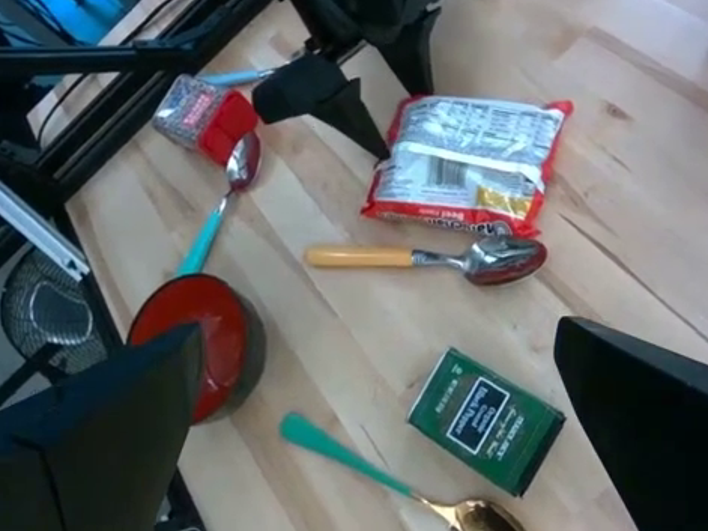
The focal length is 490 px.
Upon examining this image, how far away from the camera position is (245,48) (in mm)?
531

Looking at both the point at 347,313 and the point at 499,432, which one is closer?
the point at 499,432

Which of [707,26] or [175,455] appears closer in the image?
[175,455]

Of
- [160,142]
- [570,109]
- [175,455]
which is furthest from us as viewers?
[160,142]

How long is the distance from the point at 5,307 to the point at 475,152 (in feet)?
3.526

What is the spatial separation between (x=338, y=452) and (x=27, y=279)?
954mm

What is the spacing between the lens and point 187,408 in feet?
0.315

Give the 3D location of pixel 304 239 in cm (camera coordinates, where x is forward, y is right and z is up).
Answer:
(42.8, -4.3, 2.2)

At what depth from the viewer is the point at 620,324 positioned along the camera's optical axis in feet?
1.049

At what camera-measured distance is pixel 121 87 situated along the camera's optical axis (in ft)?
1.847

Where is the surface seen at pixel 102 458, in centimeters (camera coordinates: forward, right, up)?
(6.9, -3.6, -2.7)

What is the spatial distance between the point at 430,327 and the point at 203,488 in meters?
0.224

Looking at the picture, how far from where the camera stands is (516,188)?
33.5 cm

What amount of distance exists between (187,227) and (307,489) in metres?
0.270

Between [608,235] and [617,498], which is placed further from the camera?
[608,235]

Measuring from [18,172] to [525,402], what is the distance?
0.539 meters

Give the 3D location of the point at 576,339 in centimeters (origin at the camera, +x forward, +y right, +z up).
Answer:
(10.1, 4.6, -1.5)

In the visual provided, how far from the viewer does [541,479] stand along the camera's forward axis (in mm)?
310

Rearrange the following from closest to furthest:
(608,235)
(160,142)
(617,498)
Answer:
(617,498) → (608,235) → (160,142)

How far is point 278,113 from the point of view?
0.334 metres

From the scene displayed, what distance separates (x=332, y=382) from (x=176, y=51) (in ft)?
1.271

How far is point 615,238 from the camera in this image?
1.101 feet

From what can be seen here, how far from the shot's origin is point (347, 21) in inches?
13.42
